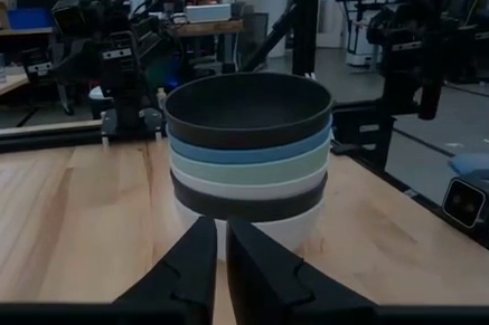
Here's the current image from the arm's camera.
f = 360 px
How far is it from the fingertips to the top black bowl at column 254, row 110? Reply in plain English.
The gap is 29.3 centimetres.
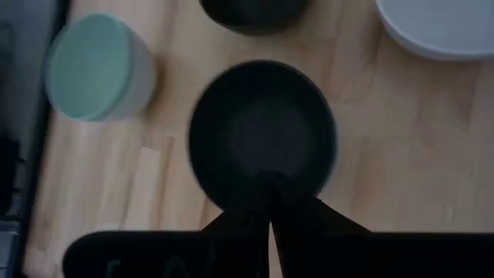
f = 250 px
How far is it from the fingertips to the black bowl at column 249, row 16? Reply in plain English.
The gap is 27.6 centimetres.
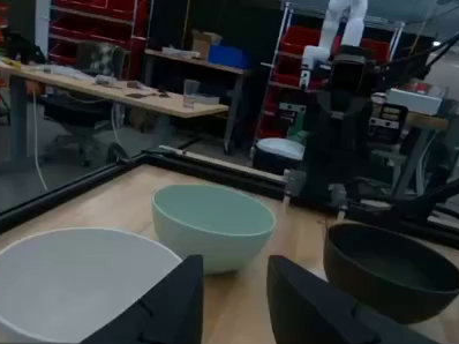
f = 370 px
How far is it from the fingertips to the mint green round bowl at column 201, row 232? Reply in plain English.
The gap is 27.5 centimetres.
